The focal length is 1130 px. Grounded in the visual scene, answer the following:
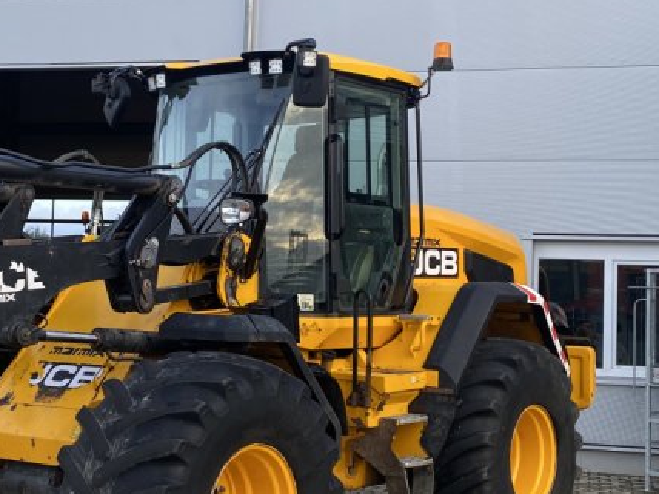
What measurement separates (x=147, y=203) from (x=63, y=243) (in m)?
0.44

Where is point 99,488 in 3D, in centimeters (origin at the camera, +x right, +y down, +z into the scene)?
(-83, 87, 401)

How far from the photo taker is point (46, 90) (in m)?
18.7

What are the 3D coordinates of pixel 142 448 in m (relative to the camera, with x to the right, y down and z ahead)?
(-0.68, 0.73, 4.06)

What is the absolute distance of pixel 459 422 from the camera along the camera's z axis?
6.33 m

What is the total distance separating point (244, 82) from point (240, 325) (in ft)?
5.00

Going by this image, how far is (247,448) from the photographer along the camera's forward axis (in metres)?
4.45

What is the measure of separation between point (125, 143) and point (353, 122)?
534 inches

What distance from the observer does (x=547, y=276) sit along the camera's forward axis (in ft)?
34.4

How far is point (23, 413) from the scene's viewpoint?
4828 mm

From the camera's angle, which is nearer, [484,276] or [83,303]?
[83,303]

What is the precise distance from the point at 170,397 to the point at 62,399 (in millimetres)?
789

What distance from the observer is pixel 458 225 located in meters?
7.32

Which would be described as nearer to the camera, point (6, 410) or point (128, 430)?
point (128, 430)

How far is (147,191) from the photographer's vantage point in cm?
486

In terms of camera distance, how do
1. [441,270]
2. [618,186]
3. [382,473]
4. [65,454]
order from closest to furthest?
[65,454], [382,473], [441,270], [618,186]

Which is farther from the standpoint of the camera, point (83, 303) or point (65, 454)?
point (83, 303)

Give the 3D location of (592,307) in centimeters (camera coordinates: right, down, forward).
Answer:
(234, 54, 1042)

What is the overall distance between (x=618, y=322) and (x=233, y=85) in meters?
5.73

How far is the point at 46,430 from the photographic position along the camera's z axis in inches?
185

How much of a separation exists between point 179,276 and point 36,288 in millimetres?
877

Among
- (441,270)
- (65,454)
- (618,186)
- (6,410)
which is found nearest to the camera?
(65,454)

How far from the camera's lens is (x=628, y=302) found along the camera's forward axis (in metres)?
10.4
